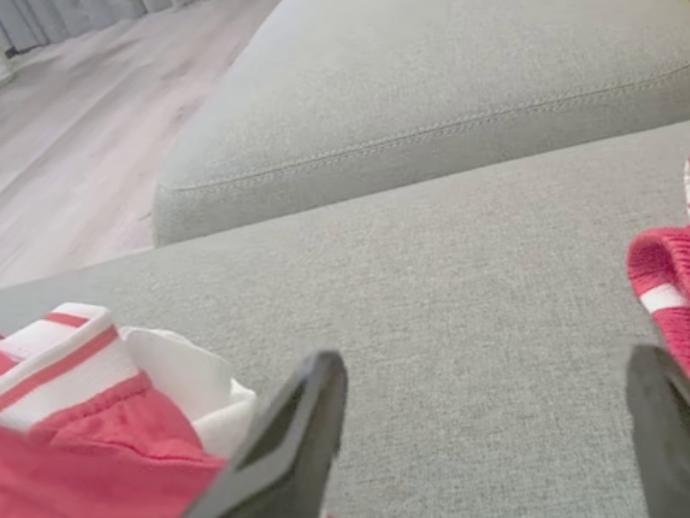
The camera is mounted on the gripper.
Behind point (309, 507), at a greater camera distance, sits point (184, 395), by 13.8 centimetres.
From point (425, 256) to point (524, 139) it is 28.6 centimetres.
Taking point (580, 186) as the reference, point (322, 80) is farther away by 34.9 centimetres.
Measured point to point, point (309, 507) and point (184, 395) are 14.6 centimetres apart.
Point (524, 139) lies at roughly 57.7 centimetres from the camera.
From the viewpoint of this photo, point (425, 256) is 33.3 centimetres away.
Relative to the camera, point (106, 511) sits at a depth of 17.4 centimetres.
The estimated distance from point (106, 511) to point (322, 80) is 57.6 centimetres.
